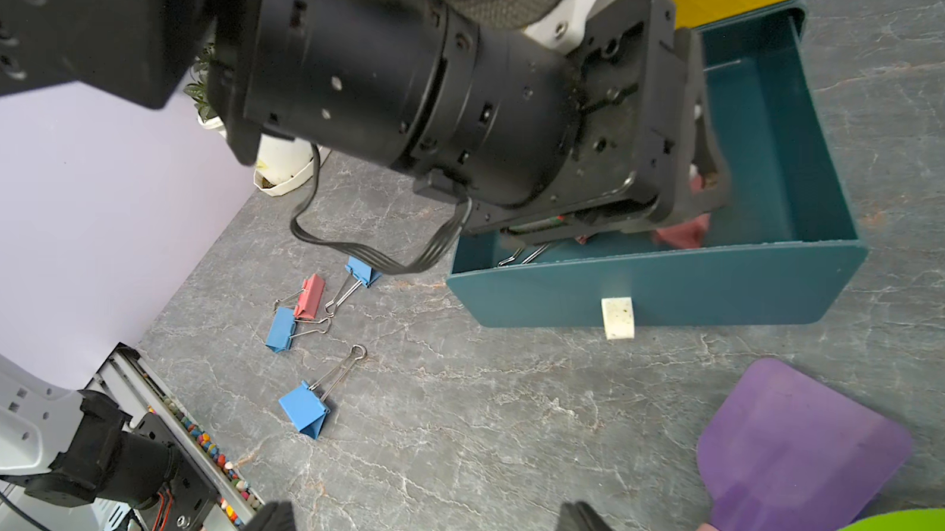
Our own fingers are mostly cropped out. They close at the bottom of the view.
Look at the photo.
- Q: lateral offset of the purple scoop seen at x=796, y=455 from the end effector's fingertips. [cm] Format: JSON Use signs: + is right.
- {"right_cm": 21.1}
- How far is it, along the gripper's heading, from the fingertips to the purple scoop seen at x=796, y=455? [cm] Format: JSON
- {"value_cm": 10.5}
